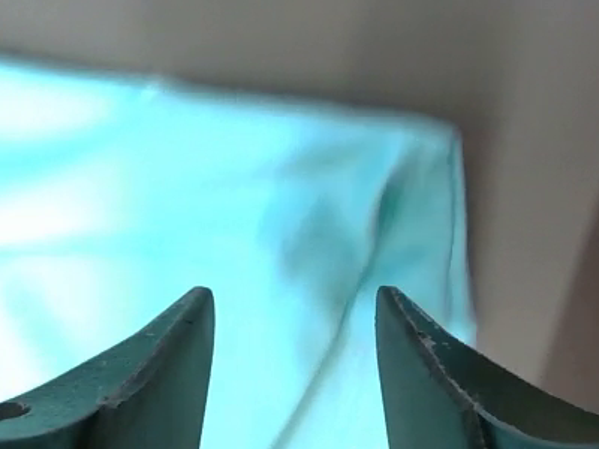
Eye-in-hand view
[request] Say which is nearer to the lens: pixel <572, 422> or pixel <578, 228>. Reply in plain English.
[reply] It's pixel <572, 422>.
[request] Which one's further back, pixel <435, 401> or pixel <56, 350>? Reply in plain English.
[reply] Pixel <56, 350> is the more distant one.
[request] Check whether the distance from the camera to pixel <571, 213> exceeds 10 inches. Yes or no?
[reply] no
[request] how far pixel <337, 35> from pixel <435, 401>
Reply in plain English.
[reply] 4.1 inches or so.
